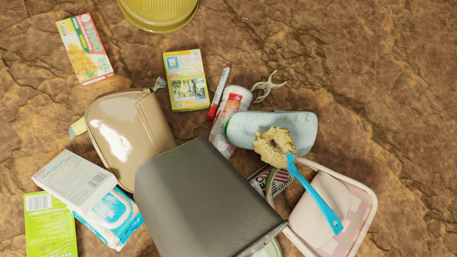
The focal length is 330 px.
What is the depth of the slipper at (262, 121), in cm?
72.2
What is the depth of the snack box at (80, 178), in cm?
62.6
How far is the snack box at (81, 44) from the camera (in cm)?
73.6
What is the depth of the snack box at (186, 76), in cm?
75.1
